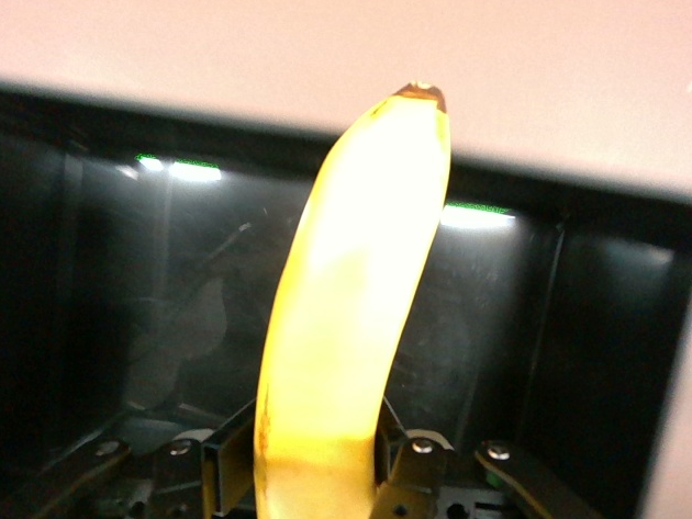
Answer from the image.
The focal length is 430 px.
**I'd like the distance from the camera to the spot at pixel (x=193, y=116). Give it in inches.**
That's 7 inches.

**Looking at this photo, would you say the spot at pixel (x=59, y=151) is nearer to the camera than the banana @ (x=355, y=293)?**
No

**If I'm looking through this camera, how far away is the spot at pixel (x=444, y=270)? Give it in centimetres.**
Approximately 26 centimetres.

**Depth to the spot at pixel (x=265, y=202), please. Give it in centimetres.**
It's about 26 centimetres away.

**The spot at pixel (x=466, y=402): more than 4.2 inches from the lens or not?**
Yes

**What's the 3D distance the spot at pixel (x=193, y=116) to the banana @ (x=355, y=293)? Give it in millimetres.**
My estimate is 115 millimetres.

